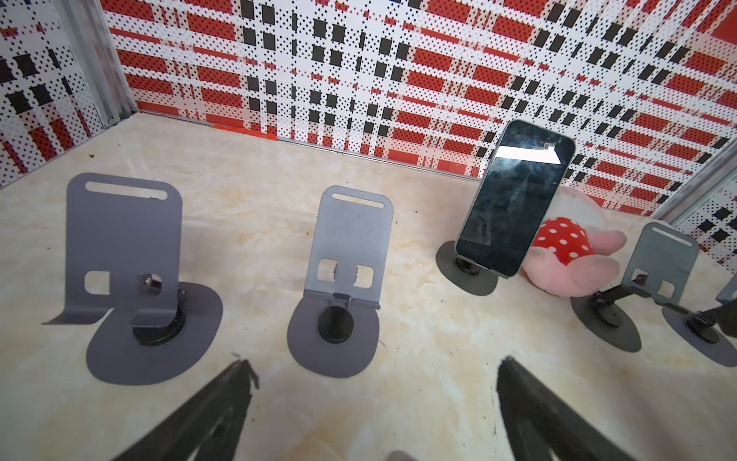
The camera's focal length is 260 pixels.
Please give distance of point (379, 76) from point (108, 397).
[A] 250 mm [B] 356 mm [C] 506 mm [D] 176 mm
C
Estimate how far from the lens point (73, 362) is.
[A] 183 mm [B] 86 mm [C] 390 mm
A
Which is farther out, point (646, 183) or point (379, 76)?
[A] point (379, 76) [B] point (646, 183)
B
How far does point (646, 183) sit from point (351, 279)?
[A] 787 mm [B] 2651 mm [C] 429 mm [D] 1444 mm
A
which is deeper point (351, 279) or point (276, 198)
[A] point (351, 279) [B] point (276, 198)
B
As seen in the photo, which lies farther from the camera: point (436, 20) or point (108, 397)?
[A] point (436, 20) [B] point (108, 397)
A
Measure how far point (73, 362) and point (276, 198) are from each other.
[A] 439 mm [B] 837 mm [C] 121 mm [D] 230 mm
D
